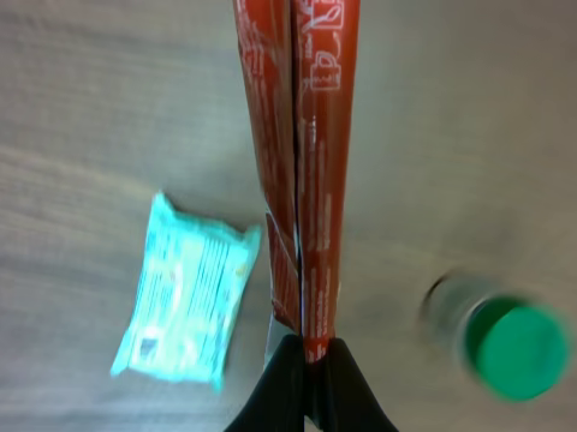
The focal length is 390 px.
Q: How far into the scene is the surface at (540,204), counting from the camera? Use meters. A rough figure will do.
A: 0.32 m.
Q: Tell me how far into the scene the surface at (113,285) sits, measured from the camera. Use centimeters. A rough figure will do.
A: 29 cm.
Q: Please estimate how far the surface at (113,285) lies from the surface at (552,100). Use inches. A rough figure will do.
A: 15 in.
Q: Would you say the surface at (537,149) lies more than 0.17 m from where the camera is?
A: Yes.
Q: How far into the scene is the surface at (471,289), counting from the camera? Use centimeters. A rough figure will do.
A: 28 cm.
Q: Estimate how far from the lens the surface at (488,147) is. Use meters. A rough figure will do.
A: 0.31 m.
